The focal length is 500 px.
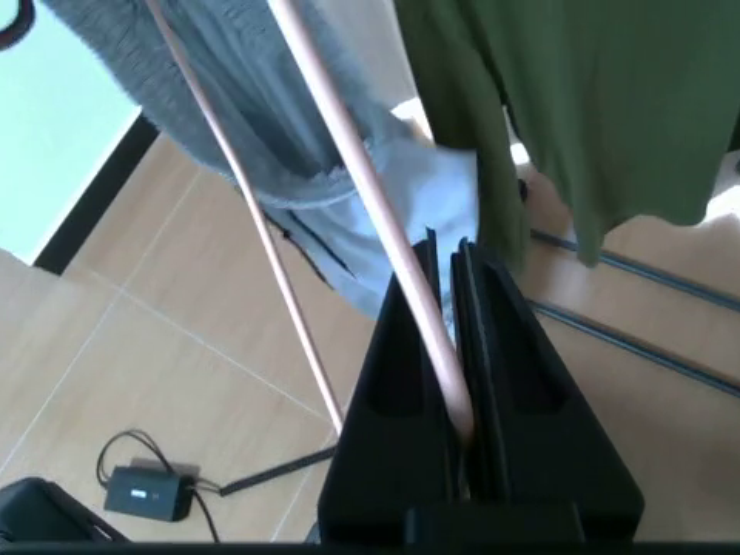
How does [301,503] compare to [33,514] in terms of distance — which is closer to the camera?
[33,514]

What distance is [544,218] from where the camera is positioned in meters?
1.048

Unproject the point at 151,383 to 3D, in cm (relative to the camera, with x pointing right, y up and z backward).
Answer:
(-58.2, -28.5, -140.5)

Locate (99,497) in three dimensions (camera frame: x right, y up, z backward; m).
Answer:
(-0.698, -0.571, -1.359)

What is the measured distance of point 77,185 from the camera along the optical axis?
168.5cm

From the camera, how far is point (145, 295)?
4.935ft

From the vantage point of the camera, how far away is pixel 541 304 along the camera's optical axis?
1.004m

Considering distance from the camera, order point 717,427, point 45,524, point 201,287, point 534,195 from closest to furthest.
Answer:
point 45,524
point 717,427
point 534,195
point 201,287

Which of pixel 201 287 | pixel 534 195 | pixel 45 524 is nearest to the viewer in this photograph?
pixel 45 524

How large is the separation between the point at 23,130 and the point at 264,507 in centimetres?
124.9

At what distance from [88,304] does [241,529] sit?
33.20 inches

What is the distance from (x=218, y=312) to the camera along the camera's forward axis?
1.390 m

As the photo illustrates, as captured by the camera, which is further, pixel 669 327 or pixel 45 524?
pixel 669 327

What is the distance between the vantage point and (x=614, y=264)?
0.956m

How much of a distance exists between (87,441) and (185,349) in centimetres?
37.6

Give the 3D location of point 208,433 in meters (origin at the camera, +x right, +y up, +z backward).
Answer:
(-0.397, -0.390, -1.288)

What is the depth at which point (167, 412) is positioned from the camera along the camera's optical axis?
135.6 centimetres

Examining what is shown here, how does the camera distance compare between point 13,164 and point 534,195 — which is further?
point 13,164

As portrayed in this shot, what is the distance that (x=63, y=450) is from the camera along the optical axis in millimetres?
1450

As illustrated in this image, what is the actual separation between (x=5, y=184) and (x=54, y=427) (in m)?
0.711

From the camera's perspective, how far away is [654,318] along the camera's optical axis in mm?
903

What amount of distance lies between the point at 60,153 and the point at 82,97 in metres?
0.182
